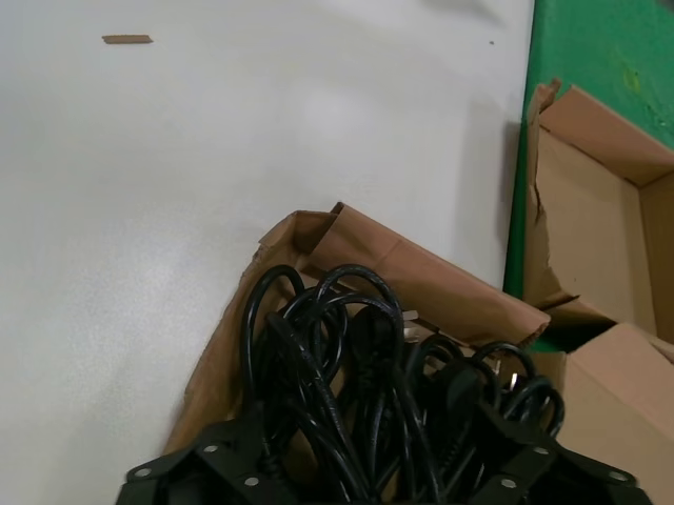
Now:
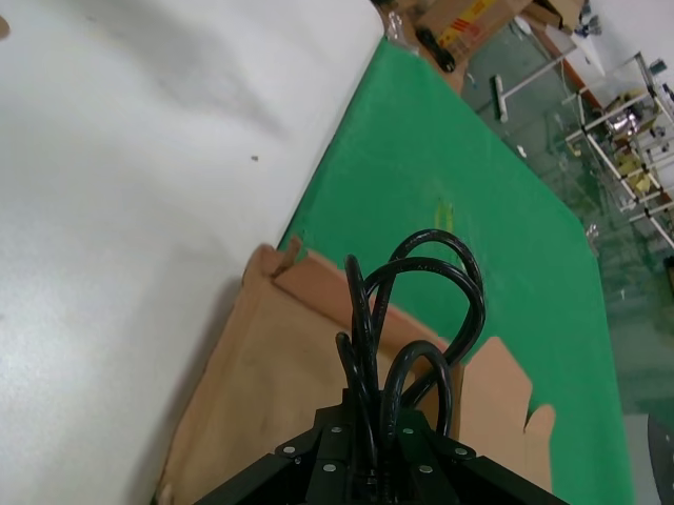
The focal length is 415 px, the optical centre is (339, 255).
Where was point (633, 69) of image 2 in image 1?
out of view
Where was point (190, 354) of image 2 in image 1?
[498, 164]
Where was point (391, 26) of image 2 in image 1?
out of view
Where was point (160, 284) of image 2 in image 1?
[470, 123]
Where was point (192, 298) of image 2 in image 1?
[488, 132]
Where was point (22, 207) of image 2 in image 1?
[391, 79]
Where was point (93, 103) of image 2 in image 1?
[397, 14]
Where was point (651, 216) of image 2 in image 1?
out of view
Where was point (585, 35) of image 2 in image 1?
out of view
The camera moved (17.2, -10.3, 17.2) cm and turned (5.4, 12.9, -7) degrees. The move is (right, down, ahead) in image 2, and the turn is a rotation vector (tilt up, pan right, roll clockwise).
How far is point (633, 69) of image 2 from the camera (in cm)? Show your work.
Match in image 1: out of view, so can't triangulate
Estimated depth ≈ 373.8 cm
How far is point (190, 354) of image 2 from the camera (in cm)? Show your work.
Match in image 1: (498, 164)
Lens distortion: small
Without the rotation = (498, 164) rotated by (-5.4, -12.9, 7) degrees = (403, 221)
Disparity in x = 403 - 190 = 213 px
Pixels from centre = 403 - 339 = 64 px
Depth = (focal length · move right - pixels from centre · move ahead) / disparity = (415 · 17.2 - 64 · 17.2) / 213 = (7138 - 1100.8) / 213 = 6037.2 / 213 = 28.3 cm
